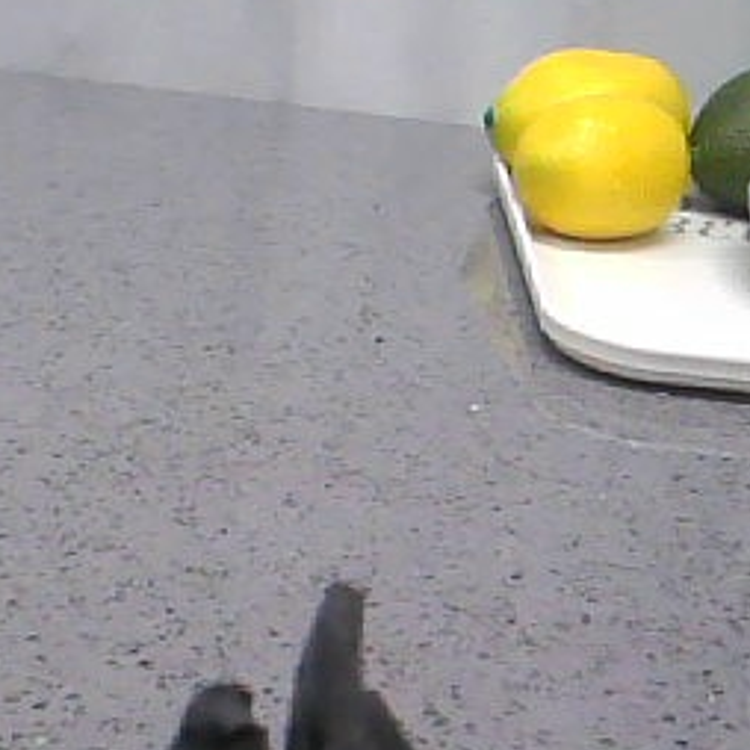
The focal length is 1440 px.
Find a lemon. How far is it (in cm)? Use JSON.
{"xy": [600, 166], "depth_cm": 54.0}
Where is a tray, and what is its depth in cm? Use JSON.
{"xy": [686, 305], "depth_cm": 51.0}
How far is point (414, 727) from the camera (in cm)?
26.5
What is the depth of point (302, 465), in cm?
36.3
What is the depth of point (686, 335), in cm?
48.2
